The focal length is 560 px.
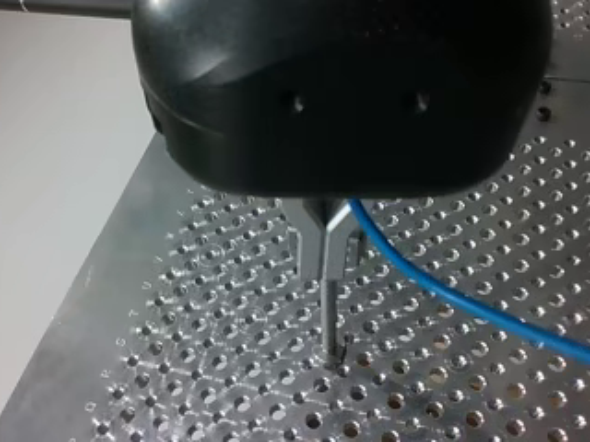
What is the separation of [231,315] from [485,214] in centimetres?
17.6

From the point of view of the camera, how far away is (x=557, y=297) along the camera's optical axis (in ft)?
1.08

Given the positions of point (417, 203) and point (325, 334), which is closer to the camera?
point (325, 334)

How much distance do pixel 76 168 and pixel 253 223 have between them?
17.1 centimetres

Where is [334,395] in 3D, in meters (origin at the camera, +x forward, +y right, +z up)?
(0.302, 0.021, -0.095)

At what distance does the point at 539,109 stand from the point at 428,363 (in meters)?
0.22

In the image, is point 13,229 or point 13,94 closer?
point 13,229

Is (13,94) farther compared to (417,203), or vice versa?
(13,94)

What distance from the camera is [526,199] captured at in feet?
1.22

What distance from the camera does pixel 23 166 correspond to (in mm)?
458

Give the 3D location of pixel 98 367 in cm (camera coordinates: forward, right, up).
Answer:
(32.1, -11.4, -8.5)

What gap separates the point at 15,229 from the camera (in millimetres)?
416

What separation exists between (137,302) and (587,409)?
258 mm

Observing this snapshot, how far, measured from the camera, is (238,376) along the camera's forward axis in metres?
0.31

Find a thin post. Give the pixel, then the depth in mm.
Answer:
[330, 319], 279 mm

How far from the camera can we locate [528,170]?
15.32 inches

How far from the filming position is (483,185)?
0.38m

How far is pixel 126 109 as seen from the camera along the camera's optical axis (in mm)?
492
